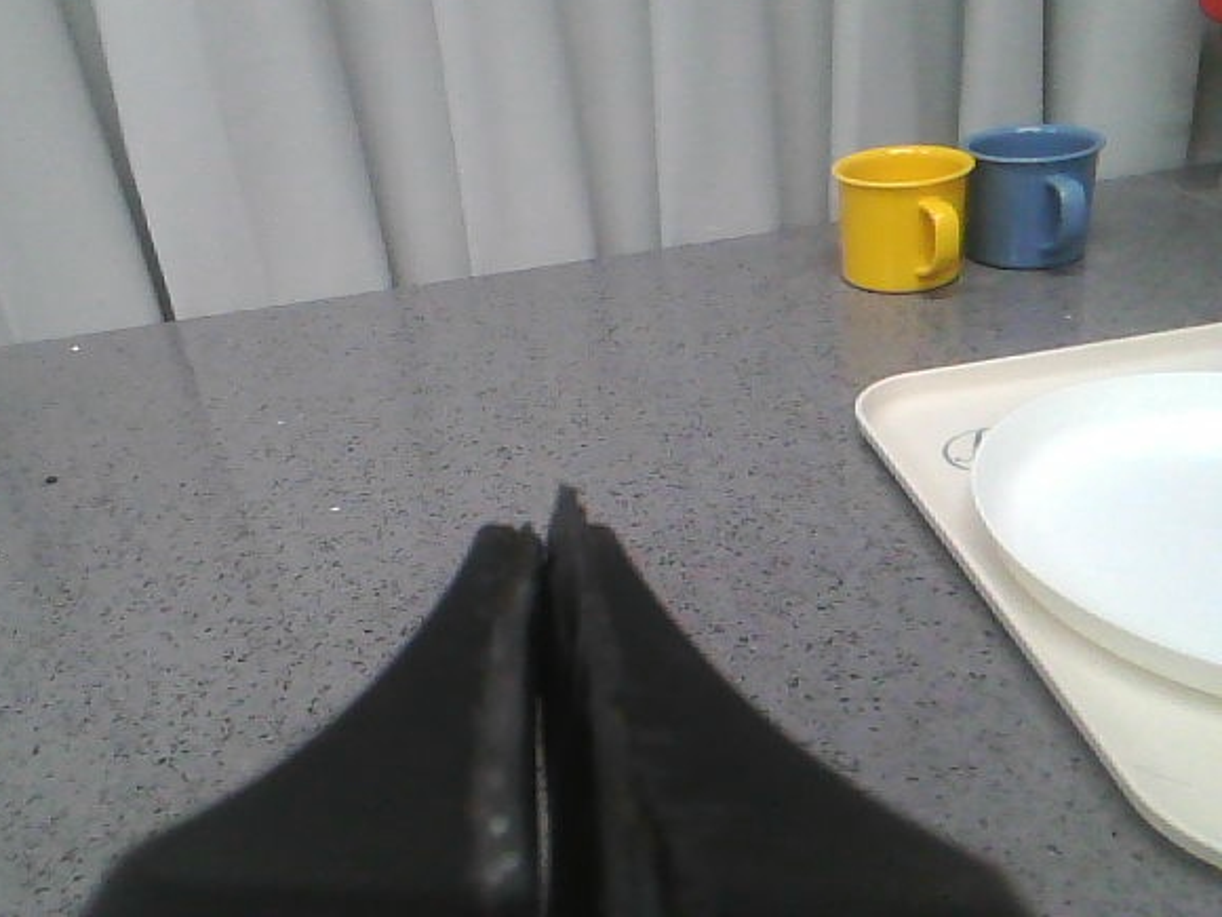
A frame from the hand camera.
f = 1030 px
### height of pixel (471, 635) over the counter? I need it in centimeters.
18.3 centimeters.

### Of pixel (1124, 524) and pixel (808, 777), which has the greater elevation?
Pixel (808, 777).

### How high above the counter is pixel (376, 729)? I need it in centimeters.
18.8 centimeters.

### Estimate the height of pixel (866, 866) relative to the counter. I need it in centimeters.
18.9 centimeters.

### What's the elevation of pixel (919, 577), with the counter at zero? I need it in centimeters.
0.0 centimeters.

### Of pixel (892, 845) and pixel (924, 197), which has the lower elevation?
Pixel (924, 197).

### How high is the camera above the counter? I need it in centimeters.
24.0 centimeters.

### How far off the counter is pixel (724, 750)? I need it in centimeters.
18.5 centimeters.

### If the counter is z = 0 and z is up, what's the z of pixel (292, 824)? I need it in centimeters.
19.3 centimeters.

